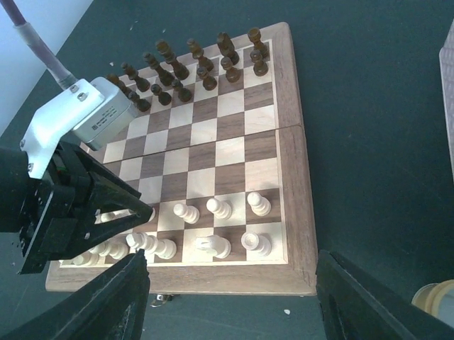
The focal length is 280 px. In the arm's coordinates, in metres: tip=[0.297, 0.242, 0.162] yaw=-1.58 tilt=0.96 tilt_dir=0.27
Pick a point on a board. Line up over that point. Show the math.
Board: pixel (225, 144)
Spot straight below the gripper: (295, 287)
Gap right in the image ≈ -0.054 m
Gap up in the image ≈ 0.134 m
Image right, in the arm's axes = (cos(yaw), sin(yaw)) = (cos(-1.58), sin(-1.58)) = (-0.009, -1.000)
Image up, in the arm's axes = (-sin(yaw), cos(yaw)) = (1.000, -0.009)
Move = gap right × image right + gap up × image up = -0.054 × (-0.009, -1.000) + 0.134 × (1.000, -0.009) = (0.134, 0.053) m
Target = tip + move = (0.297, 0.242) + (0.134, 0.053) = (0.431, 0.295) m
Length of the move = √(0.134² + 0.053²) = 0.144 m
Lined up to begin with (within 0.02 m)? 0.144 ≥ 0.02, so no
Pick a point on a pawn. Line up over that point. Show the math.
Pawn: pixel (210, 83)
Spot straight below the gripper: (295, 287)
Gap right in the image ≈ -0.069 m
Gap up in the image ≈ 0.211 m
Image right, in the arm's axes = (cos(yaw), sin(yaw)) = (cos(-1.58), sin(-1.58)) = (-0.009, -1.000)
Image up, in the arm's axes = (-sin(yaw), cos(yaw)) = (1.000, -0.009)
Move = gap right × image right + gap up × image up = -0.069 × (-0.009, -1.000) + 0.211 × (1.000, -0.009) = (0.212, 0.067) m
Target = tip + move = (0.297, 0.242) + (0.212, 0.067) = (0.509, 0.309) m
Length of the move = √(0.212² + 0.067²) = 0.222 m
Lined up to begin with (within 0.02 m)? 0.222 ≥ 0.02, so no
